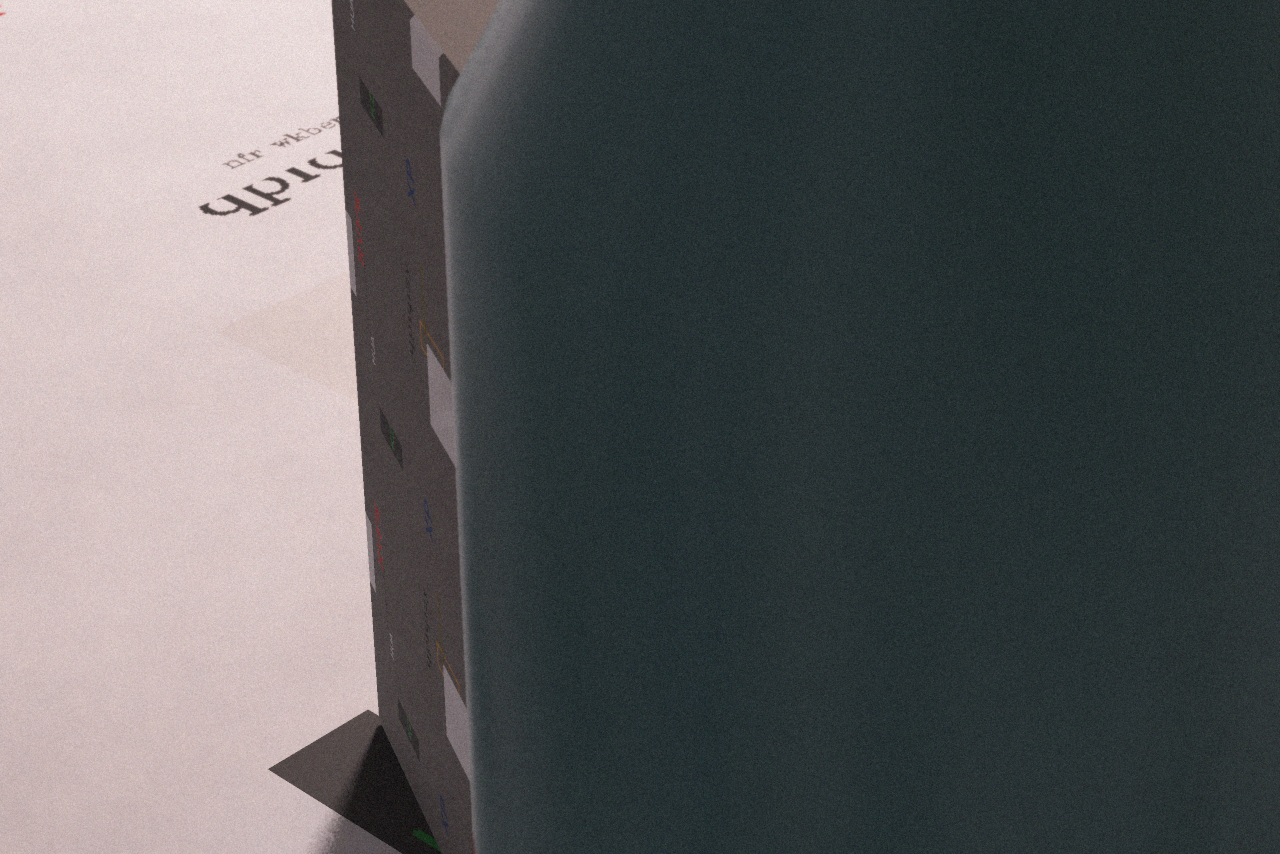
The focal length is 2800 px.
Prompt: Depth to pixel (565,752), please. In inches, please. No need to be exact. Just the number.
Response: 10

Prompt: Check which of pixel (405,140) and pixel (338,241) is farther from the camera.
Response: pixel (338,241)

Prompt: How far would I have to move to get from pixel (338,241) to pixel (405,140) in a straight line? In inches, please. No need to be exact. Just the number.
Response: 12

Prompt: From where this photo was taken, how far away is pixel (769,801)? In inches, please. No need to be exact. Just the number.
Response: 9

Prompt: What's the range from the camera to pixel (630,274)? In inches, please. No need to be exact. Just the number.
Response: 9

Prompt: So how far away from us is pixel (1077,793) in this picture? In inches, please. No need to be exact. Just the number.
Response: 9

